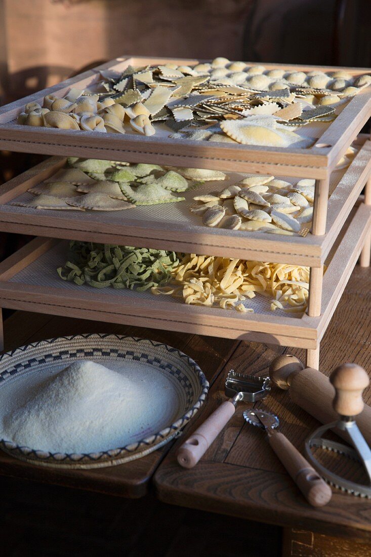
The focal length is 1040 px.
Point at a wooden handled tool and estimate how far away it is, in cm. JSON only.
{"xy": [291, 460], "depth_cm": 129.9}
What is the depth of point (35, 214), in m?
1.537
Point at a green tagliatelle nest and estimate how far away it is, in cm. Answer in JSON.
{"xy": [118, 266], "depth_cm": 160.7}
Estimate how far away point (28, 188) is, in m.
1.671
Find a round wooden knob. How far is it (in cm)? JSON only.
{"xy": [348, 389], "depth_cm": 123.6}
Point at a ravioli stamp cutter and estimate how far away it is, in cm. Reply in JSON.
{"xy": [222, 415], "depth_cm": 137.2}
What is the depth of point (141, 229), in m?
1.487
